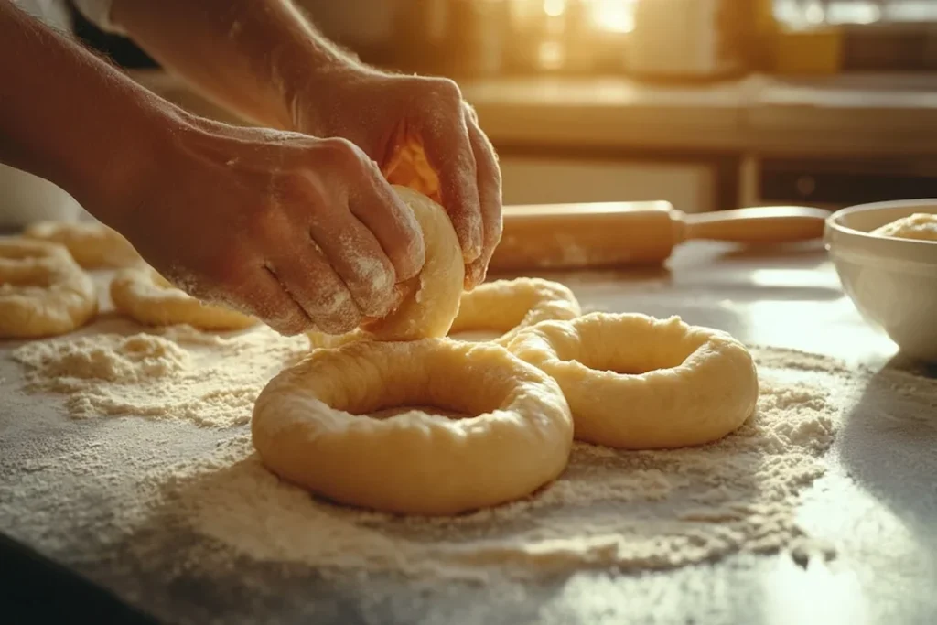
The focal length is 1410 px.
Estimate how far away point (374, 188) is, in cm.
60.5
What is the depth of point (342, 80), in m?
0.75
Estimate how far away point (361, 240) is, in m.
0.61
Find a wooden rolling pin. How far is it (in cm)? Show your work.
Position in the image: (636, 232)
Opposite edges: (501, 241), (824, 219)
Apparent size = sqrt((824 - 501)^2 + (241 - 219)^2) = 324 px
Actual size: about 22.0 cm
Distance from the camera = focal length * actual size / apparent size = 1410 * 22.0 / 324 = 95.7 cm
